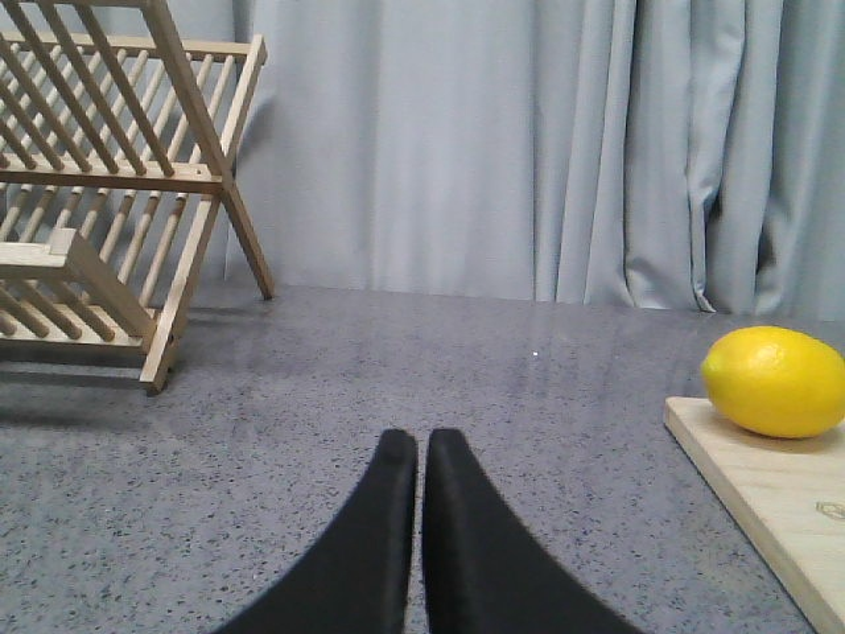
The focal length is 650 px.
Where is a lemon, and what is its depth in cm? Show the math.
Location: (775, 379)
Opposite edges: (773, 326), (773, 436)
Size in the image = 436 - 326 = 110 px
Real size: about 6.2 cm
Distance from the camera = focal length * real size / size in the image = 650 * 6.2 / 110 = 36.6 cm
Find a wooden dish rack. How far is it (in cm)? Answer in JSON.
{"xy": [122, 211], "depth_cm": 54.9}
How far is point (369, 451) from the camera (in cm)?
38.9
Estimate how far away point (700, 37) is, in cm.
69.6
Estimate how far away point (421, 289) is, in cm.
79.1
